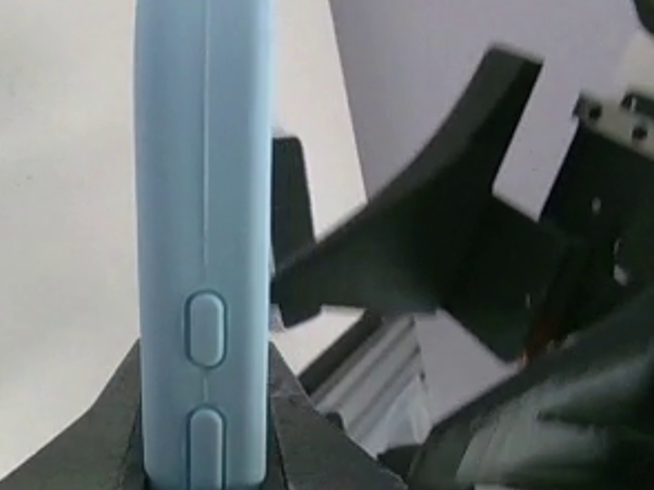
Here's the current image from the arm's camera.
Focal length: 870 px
Operator: Need depth of the spot at 462,342 from the camera.
Robot: The spot at 462,342 lies at roughly 903 millimeters from the camera.
Operator: Depth estimate for the spot at 360,322, please.
Robot: The spot at 360,322 is at a depth of 805 millimeters.
Operator: What's the depth to the spot at 32,282?
Robot: Relative to the camera, the spot at 32,282 sits at a depth of 440 millimeters.
Operator: What's the range from the camera to the spot at 515,14?
Robot: The camera's distance to the spot at 515,14 comes out to 783 millimeters.
Operator: distance from camera to the spot at 564,417?
Robot: The spot at 564,417 appears at a camera distance of 231 millimeters.
Operator: Would you say the spot at 264,3 lies more than 40 millimeters from where the camera is?
Robot: Yes
Operator: Find the distance between the spot at 593,362 and the camera.
Robot: The camera depth at the spot at 593,362 is 227 millimeters.
